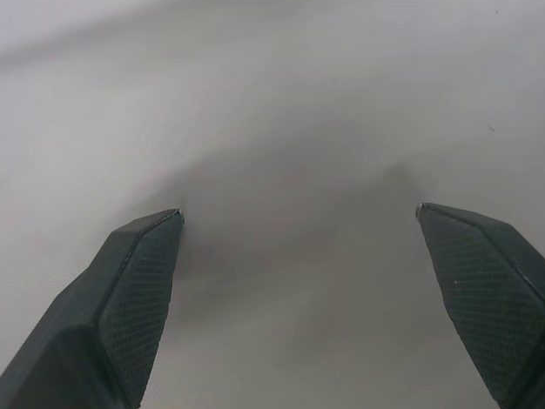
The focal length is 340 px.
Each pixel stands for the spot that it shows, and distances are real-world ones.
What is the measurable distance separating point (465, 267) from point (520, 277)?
1.7 cm

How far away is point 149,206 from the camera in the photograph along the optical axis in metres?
0.104

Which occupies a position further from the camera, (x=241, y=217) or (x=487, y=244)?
(x=241, y=217)

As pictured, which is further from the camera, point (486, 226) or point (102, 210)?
point (102, 210)

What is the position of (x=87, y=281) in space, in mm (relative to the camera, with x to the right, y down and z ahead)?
(-34, 14, 62)

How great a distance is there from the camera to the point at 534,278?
6.0 cm

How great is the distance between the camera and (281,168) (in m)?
0.108

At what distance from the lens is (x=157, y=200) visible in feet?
0.344

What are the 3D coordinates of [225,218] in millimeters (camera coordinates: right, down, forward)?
(-14, 4, 105)

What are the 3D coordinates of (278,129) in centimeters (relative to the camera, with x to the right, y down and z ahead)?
(0.2, -2.4, 11.0)

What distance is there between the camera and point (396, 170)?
109 mm

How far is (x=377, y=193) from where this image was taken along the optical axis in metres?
0.107

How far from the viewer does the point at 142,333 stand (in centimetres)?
7.1

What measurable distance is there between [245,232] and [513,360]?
0.070 metres

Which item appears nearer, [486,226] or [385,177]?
[486,226]

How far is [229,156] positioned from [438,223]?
6.3 centimetres

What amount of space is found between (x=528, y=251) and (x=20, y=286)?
12.8 centimetres

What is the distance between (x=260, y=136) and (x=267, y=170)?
11 mm

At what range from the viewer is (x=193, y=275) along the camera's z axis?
0.327 ft

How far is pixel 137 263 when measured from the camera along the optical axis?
7.0 centimetres

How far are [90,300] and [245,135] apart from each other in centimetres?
6.8
